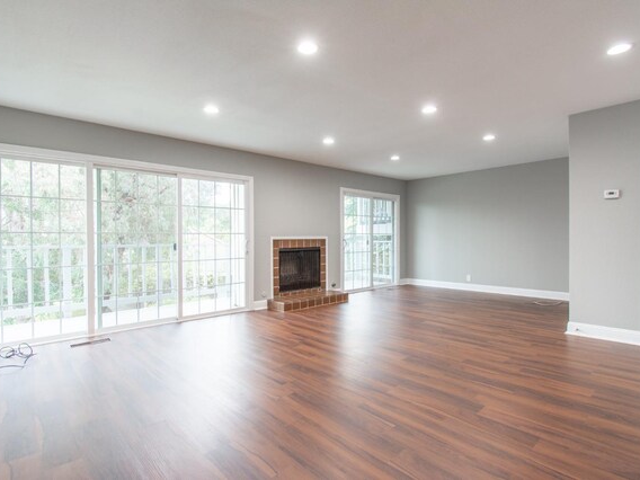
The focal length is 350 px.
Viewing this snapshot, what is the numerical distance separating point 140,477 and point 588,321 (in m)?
4.46

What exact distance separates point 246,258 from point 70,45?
3596 millimetres

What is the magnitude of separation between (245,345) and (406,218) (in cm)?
592

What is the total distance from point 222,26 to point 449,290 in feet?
22.2

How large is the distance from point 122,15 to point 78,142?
256 centimetres

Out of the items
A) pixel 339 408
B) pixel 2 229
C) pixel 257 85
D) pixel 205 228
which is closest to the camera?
pixel 339 408

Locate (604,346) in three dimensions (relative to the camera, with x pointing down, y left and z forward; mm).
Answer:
(1092, -2917, 3534)

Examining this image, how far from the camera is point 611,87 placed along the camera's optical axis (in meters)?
3.23

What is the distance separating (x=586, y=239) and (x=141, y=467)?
15.0 ft

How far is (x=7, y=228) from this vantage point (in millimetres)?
3804

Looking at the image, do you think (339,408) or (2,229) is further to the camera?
(2,229)

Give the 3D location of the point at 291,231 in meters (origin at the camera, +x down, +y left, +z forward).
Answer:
(-0.15, 0.51, 6.33)

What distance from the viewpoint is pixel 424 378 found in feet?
9.24

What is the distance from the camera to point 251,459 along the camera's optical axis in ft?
5.97

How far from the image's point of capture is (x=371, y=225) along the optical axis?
789 cm

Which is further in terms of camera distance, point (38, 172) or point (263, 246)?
point (263, 246)

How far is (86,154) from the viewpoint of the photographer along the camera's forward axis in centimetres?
421

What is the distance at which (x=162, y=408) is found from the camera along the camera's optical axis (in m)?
2.40

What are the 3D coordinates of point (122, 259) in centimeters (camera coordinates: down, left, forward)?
(25, 253, 456)

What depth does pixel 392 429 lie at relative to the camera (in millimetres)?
2055

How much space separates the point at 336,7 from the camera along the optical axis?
208 cm

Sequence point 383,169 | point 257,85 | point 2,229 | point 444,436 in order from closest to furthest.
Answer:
point 444,436 → point 257,85 → point 2,229 → point 383,169

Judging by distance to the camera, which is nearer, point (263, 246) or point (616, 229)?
point (616, 229)
